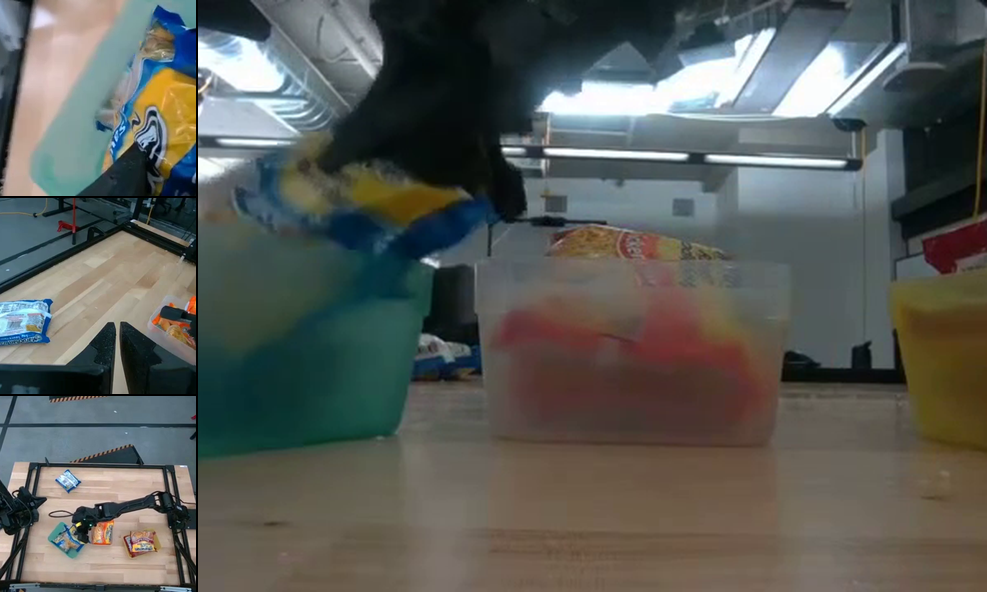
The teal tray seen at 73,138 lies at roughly 286 mm from the camera.
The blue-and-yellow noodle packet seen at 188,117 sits 78 mm from the camera.
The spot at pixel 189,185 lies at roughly 75 mm from the camera.
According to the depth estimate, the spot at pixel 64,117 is 304 mm from the camera.
